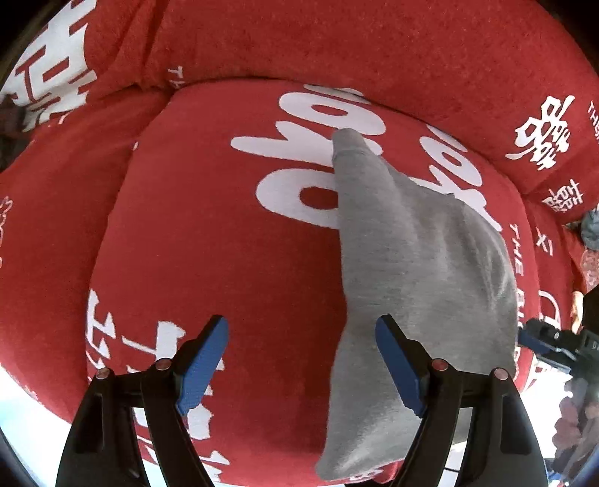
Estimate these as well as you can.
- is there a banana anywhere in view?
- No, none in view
- Tell me: the surface at (414, 117) or the point near (423, 262), which is nearer the camera? Answer in JSON.
- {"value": "point near (423, 262)"}
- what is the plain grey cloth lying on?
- Red fabric with white lettering
- Guess how far the surface at (493, 290) is from the lens. Give it in inches. Answer in JSON.
- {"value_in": 6.9}
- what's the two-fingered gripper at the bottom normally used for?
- It's used to grasp and move objects.
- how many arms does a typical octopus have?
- Eight
